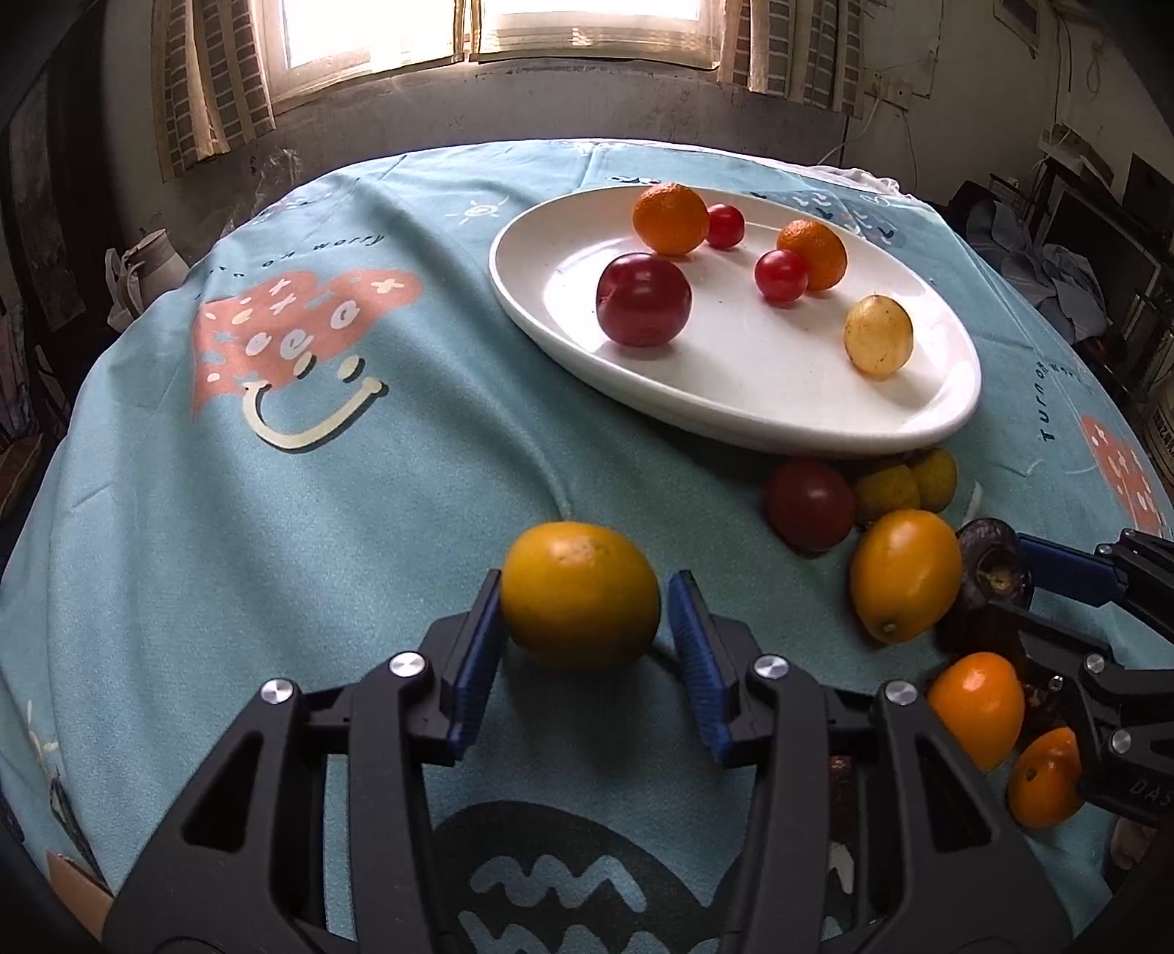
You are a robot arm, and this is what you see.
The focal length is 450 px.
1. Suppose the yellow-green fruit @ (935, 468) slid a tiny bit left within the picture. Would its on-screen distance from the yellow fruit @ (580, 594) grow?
No.
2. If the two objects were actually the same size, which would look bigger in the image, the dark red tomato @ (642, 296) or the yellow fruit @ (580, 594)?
The yellow fruit.
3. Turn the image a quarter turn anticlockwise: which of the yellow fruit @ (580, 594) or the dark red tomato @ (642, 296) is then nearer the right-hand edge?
The yellow fruit.
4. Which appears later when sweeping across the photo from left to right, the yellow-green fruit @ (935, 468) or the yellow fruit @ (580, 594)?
The yellow-green fruit.
